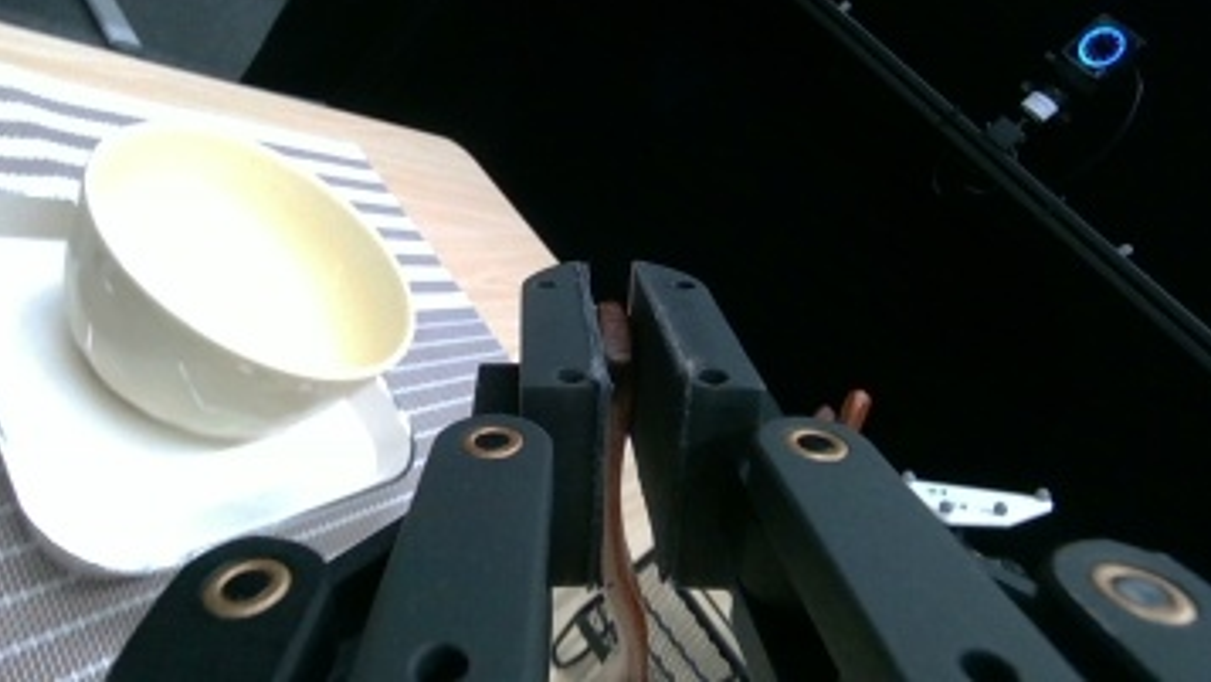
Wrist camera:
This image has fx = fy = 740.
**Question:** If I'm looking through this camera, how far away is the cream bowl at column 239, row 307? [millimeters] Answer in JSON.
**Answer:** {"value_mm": 302}

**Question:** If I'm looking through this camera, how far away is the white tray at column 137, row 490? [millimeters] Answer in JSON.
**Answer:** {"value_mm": 233}

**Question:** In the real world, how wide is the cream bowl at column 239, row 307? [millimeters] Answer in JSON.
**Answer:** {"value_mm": 110}

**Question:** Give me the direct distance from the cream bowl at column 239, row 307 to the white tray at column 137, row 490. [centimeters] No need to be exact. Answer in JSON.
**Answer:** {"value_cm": 9}

